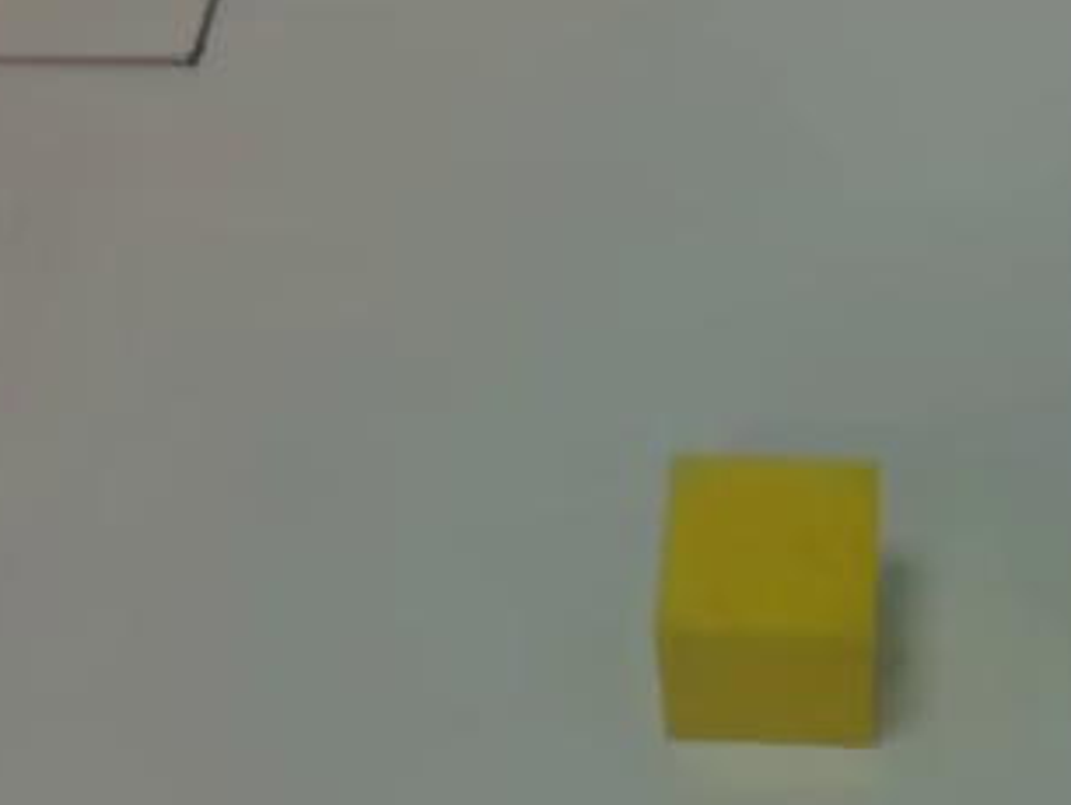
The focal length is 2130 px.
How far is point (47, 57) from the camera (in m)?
0.523
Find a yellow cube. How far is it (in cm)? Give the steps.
Position in the image: (768, 537)
Endpoints: (766, 460), (766, 740)
Apparent size = 740 − 460 = 280 px
Real size ≈ 5.3 cm
Distance = focal length × real size ÷ apparent size = 2130 × 5.3 ÷ 280 = 40.3 cm
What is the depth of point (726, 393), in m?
0.461
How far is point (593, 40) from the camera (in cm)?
53.2
